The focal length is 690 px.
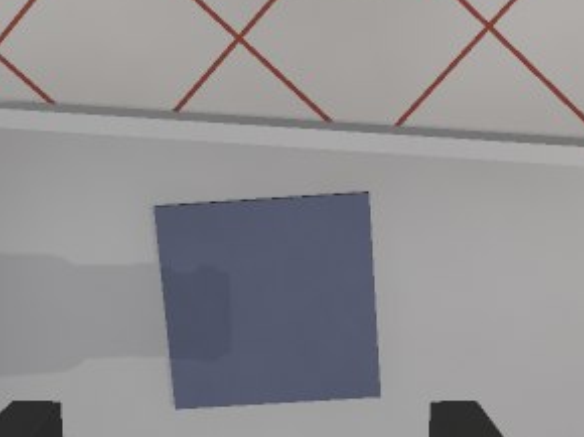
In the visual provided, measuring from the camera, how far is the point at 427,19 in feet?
0.66

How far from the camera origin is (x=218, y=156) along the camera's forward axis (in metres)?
0.21

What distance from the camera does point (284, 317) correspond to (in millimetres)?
213

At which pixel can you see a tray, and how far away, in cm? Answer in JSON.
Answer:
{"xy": [474, 299], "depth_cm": 21.2}

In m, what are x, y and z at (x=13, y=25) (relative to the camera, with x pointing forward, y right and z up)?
(0.206, -0.082, 0.057)

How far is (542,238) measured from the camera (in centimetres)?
20.7

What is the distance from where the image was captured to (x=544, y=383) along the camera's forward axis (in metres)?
0.22

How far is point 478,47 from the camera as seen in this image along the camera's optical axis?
0.20 m

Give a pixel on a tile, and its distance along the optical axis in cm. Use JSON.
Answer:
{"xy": [268, 301], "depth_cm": 21.2}

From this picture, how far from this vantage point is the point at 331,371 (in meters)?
0.21

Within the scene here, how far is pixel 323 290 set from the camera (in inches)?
8.29
